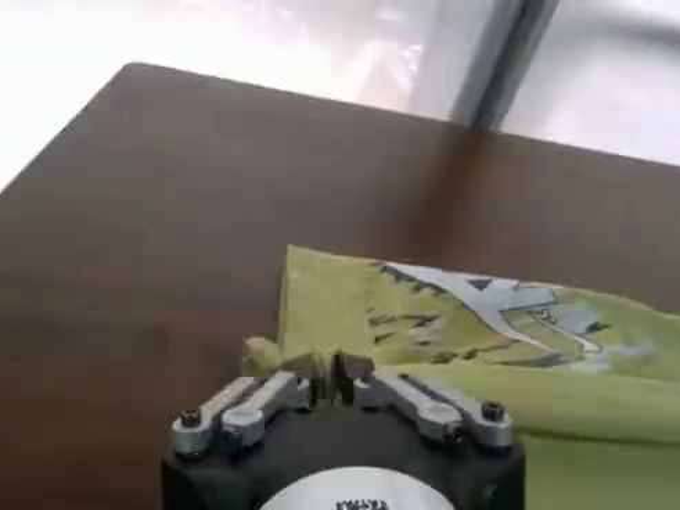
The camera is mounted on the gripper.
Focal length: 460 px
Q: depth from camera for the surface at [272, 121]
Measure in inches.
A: 20.1 in
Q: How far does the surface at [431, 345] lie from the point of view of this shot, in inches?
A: 11.4 in
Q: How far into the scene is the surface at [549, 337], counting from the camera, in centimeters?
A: 31.5 cm
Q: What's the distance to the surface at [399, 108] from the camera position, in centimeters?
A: 78.9 cm
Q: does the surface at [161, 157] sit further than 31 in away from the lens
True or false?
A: false
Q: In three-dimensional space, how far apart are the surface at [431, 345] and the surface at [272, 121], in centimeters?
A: 33.0 cm
